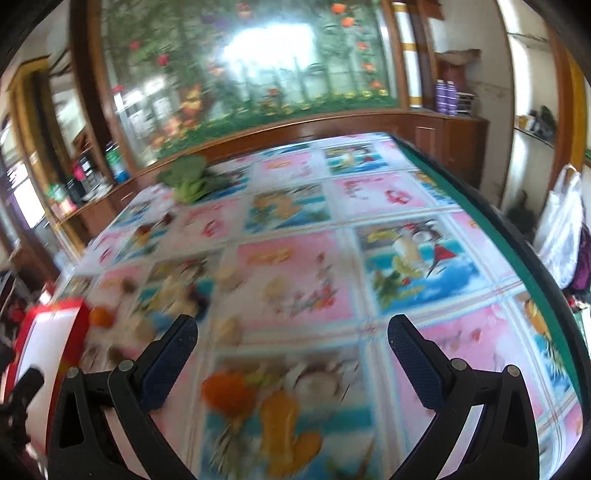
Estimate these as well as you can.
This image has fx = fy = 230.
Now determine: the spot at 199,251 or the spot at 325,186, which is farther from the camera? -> The spot at 325,186.
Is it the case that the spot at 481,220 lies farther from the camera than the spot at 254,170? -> No.
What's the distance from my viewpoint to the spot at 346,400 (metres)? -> 0.130 meters.
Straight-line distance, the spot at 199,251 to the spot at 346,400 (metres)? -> 0.257 meters.
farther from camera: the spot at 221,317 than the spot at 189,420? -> Yes.
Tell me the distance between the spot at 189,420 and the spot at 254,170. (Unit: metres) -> 0.471 meters.
